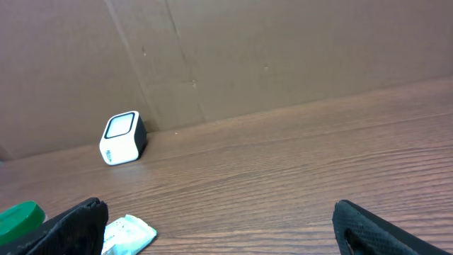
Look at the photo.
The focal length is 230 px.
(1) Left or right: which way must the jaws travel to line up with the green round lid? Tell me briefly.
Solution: I'd say left.
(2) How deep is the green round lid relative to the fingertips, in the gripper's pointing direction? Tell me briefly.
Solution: 157 mm forward.
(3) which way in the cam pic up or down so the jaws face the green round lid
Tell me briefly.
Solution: Down from the camera's view.
